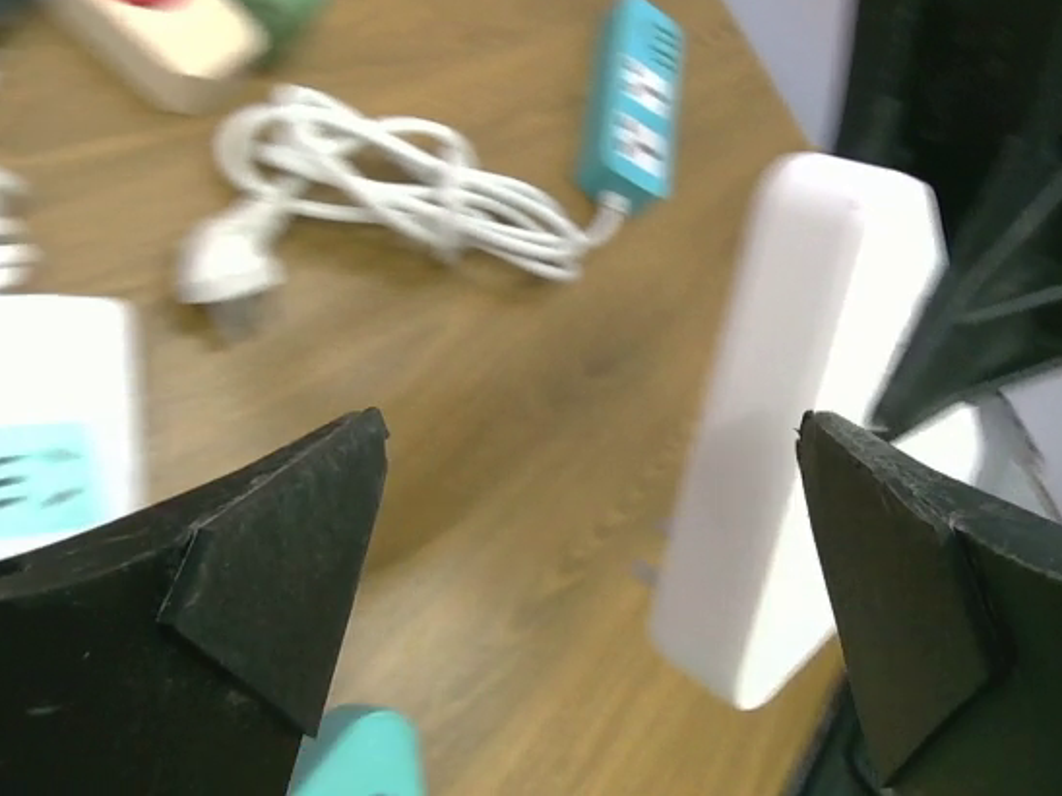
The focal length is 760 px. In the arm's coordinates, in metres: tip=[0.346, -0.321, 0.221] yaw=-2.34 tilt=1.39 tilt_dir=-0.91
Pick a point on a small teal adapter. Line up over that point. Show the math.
Small teal adapter: pixel (636, 95)
Going straight down, the gripper lands at: (287, 568)
Gap right in the picture ~ 0.150 m
Gap up in the picture ~ 0.304 m
Picture right, in the arm's axes = (cos(yaw), sin(yaw)) = (cos(-2.34), sin(-2.34)) = (-0.696, -0.718)
Picture up, in the arm's axes = (-sin(yaw), cos(yaw)) = (0.718, -0.696)
Move = gap right * picture right + gap up * picture up = 0.150 * (-0.696, -0.718) + 0.304 * (0.718, -0.696) = (0.114, -0.319) m
Target = tip + move = (0.346, -0.321) + (0.114, -0.319) = (0.460, -0.640) m
Length of the move = sqrt(0.114**2 + (-0.319)**2) = 0.339 m
Already lined up (within 0.02 m)? 0.339 >= 0.02, so no
